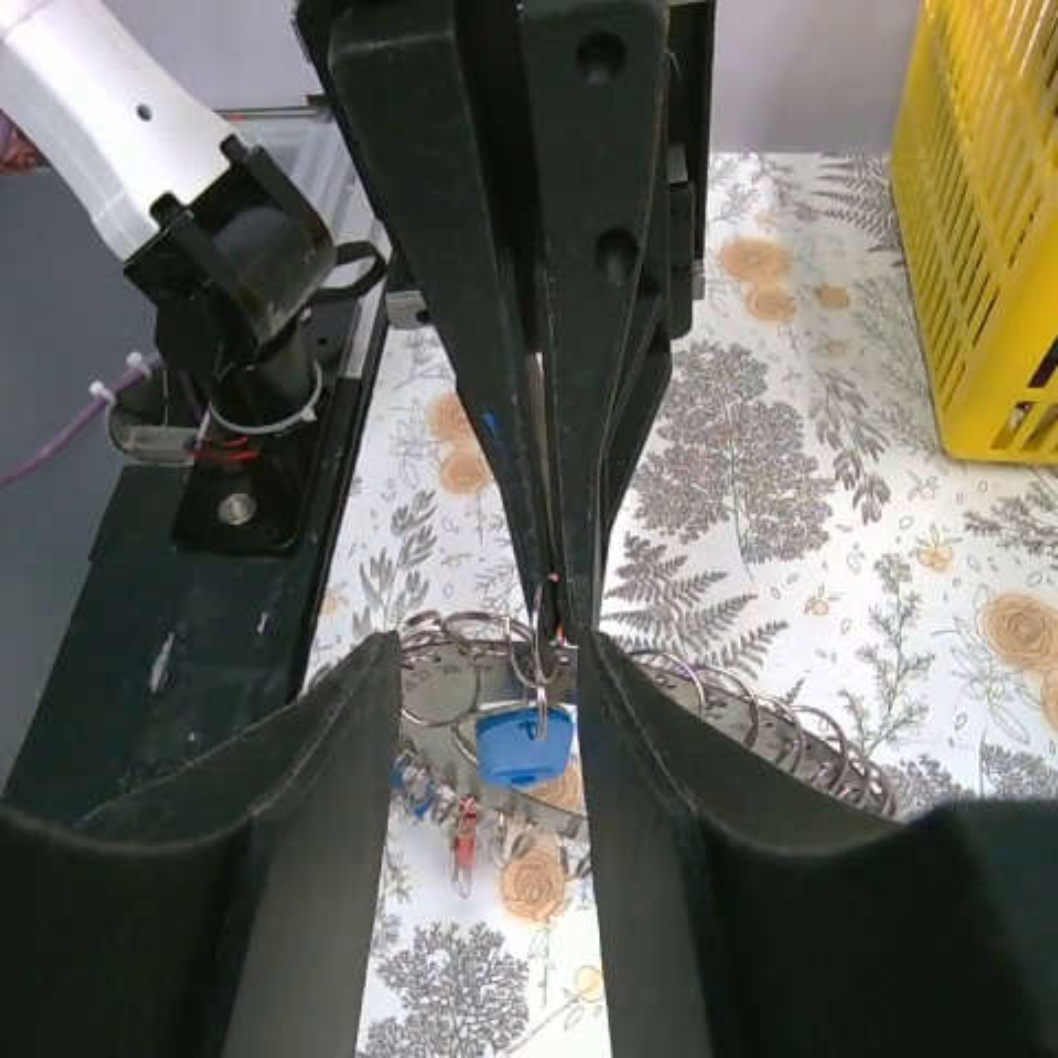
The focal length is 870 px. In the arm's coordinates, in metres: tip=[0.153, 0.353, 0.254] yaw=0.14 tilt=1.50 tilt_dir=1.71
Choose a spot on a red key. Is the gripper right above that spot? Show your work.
Red key: pixel (466, 823)
Where the gripper would land: (524, 936)
Offset right in the image ~ -0.023 m
Offset up in the image ~ 0.045 m
Image right, in the arm's axes = (cos(yaw), sin(yaw)) = (cos(0.14), sin(0.14)) = (0.990, 0.140)
Image up, in the arm's axes = (-sin(yaw), cos(yaw)) = (-0.140, 0.990)
Move = offset right * image right + offset up * image up = -0.023 * (0.990, 0.140) + 0.045 * (-0.140, 0.990) = (-0.029, 0.041) m
New position = tip + move = (0.153, 0.353) + (-0.029, 0.041) = (0.124, 0.394) m
Length of the move = sqrt((-0.029)**2 + 0.041**2) = 0.050 m
Lined up (within 0.02 m)? 0.050 >= 0.02, so no
